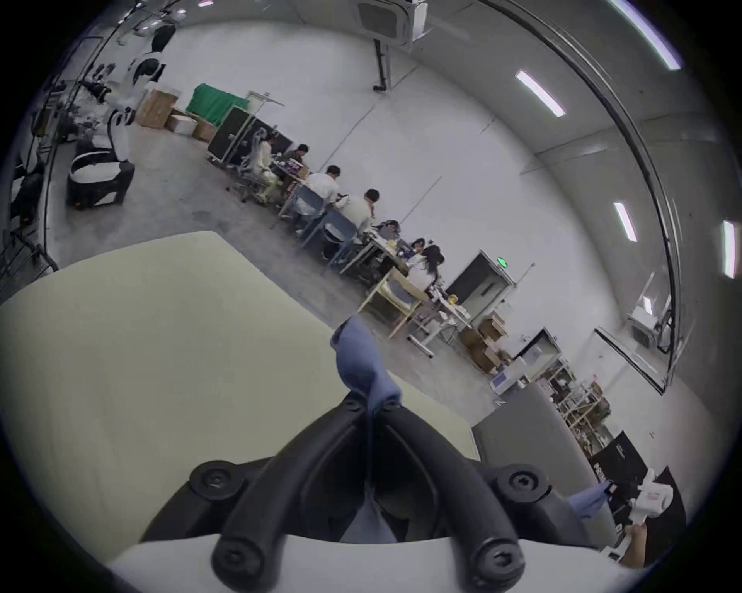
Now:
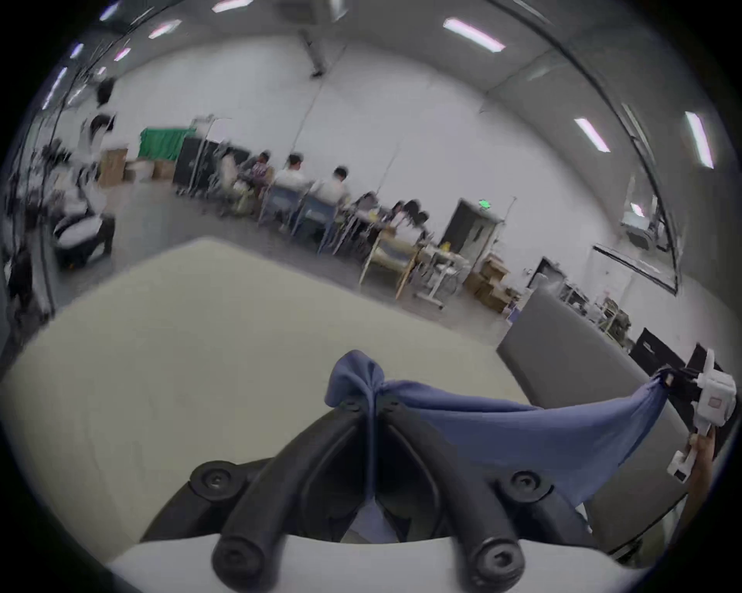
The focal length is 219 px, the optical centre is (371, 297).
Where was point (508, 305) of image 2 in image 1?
[496, 368]
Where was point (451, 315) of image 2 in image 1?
[438, 368]
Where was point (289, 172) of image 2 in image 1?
[323, 177]
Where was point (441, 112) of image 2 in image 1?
[487, 160]
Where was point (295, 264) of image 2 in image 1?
[299, 275]
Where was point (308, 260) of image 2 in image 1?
[313, 273]
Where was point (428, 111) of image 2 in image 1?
[475, 156]
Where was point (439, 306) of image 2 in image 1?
[430, 356]
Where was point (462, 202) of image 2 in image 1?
[481, 254]
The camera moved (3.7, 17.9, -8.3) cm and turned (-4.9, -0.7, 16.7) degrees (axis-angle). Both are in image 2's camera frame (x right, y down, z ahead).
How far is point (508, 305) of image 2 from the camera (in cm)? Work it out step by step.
Match in image 1: (496, 368)
Lens distortion: too large to triangulate
Depth ≈ 503.4 cm
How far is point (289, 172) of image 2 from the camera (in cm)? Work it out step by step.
Match in image 1: (323, 177)
Lens distortion: too large to triangulate
Depth ≈ 257.5 cm
